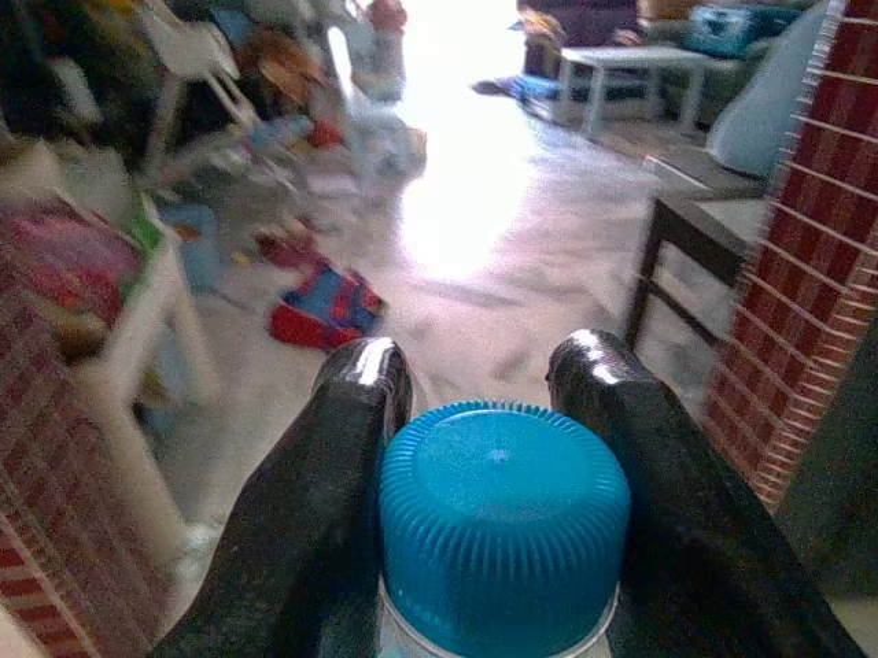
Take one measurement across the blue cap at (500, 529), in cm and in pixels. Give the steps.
Physical span ≈ 2.7 cm
Endpoints: (380, 529), (626, 529)
Span in the image = 626 - 380 = 246 px
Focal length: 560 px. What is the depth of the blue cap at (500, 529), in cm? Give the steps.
Depth = focal length × physical span / span in the image = 560 × 2.7 / 246 = 6.1 cm
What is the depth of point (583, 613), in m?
0.061
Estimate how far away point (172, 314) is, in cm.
104.1
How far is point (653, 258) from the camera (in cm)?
116.0
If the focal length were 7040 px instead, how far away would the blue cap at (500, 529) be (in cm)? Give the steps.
Depth = focal length × physical span / span in the image = 7040 × 2.7 / 246 = 77.3 cm
